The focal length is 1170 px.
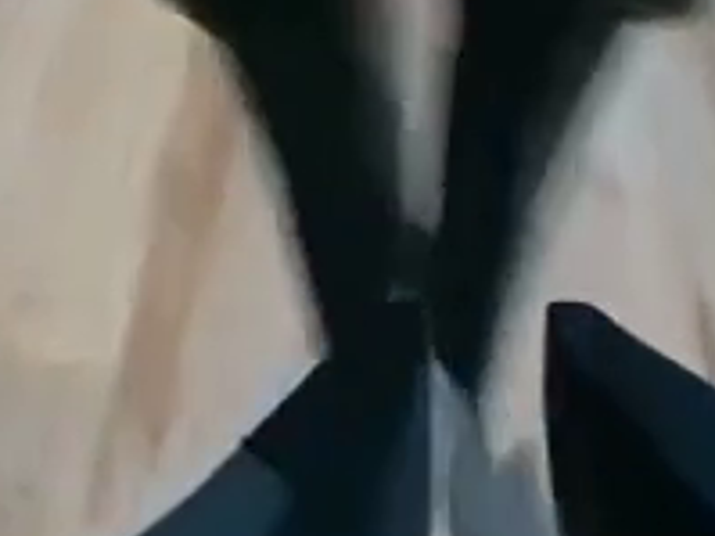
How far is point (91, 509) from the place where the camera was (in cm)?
28.0

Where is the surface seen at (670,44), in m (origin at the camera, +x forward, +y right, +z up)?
(0.361, 0.099, 0.071)

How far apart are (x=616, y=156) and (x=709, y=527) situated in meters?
0.278

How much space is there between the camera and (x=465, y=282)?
12.6 centimetres

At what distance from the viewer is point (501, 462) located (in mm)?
280

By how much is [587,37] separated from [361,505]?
72 millimetres

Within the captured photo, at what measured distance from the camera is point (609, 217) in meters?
0.322

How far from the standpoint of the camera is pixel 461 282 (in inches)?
4.95

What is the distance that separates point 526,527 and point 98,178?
15.8 centimetres

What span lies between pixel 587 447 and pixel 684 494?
0.062 feet

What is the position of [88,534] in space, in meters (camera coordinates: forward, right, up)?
(0.276, -0.062, -0.060)

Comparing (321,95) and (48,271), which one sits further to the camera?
(48,271)

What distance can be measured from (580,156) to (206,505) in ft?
0.920

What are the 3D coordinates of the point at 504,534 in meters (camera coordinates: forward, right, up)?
(0.270, 0.034, -0.060)

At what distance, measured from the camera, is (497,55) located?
0.123 meters

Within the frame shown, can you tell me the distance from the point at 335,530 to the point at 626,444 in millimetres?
24

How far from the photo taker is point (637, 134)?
13.37 inches

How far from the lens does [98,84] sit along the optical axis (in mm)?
362

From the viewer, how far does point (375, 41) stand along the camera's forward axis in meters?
0.134
